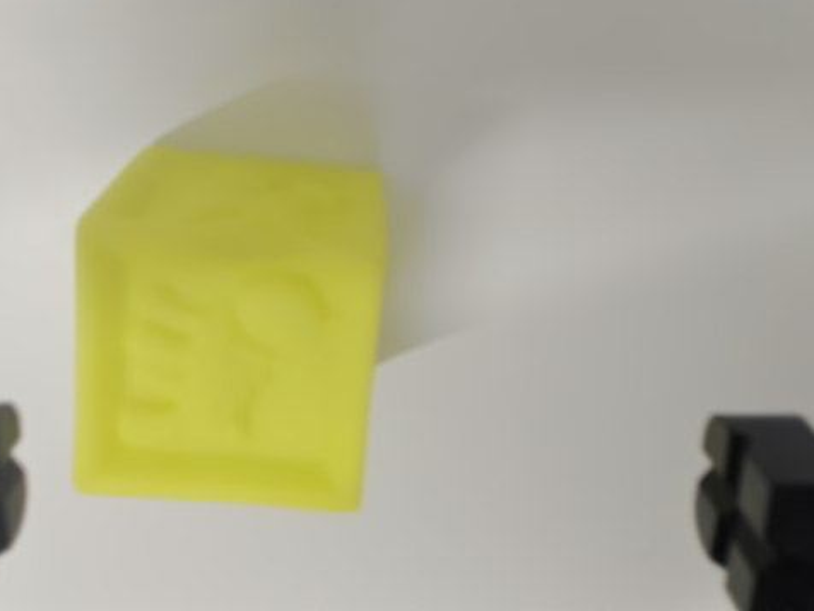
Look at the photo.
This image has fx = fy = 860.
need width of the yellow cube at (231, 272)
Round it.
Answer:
2 inches.
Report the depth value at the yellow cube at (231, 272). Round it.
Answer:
6 inches.
